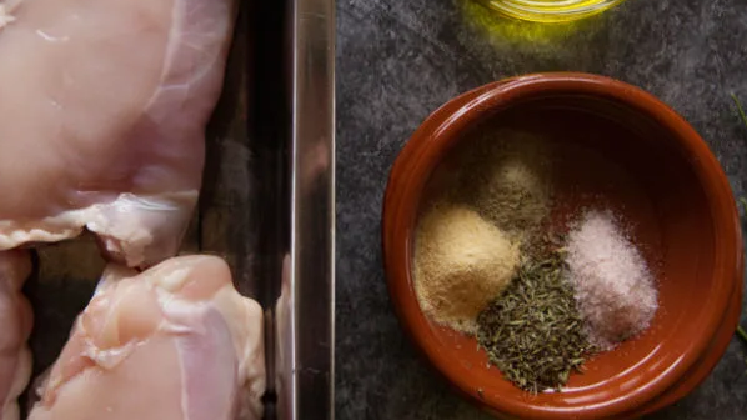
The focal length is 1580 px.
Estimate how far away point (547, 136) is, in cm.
46.8
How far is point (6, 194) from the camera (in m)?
0.446
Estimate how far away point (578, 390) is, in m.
0.452
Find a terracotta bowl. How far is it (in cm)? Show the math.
Location: (587, 176)
Opposite edges: (482, 86), (692, 386)
Size in pixels = √((692 - 482)² + (386 - 86)²) = 366 px
Real size ≈ 10.4 cm
Distance = focal length × real size / size in pixels = 1580 × 10.4 / 366 = 44.9 cm
